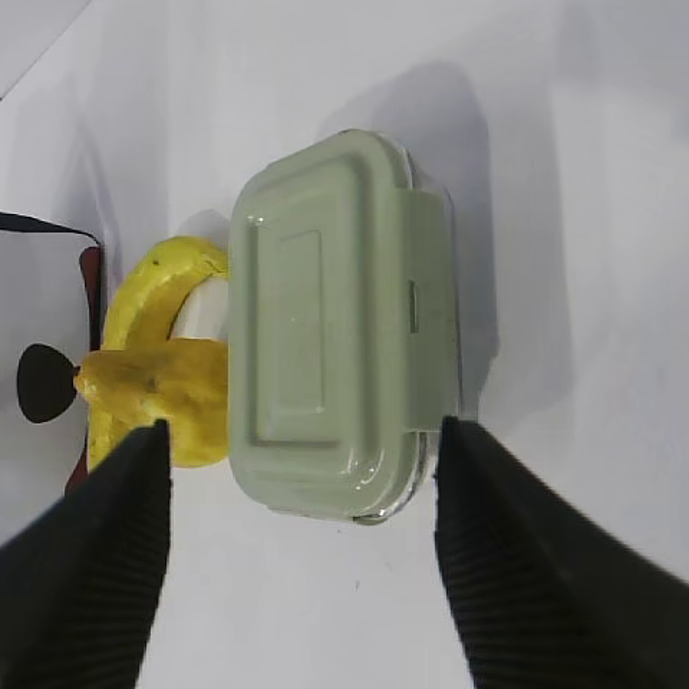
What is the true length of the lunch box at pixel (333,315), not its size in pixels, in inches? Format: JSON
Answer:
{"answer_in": 5.5}
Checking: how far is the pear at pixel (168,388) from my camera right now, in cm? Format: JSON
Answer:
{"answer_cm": 33.8}
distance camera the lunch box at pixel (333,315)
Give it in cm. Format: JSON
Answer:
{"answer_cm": 25.1}
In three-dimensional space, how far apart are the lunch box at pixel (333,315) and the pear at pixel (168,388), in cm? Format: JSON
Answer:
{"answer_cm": 12.1}
